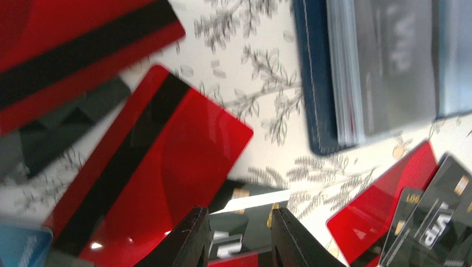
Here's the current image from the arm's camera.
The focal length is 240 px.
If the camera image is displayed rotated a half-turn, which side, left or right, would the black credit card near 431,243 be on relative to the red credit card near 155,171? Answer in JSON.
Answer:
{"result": "left"}
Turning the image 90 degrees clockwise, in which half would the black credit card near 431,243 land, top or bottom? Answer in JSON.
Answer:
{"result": "bottom"}
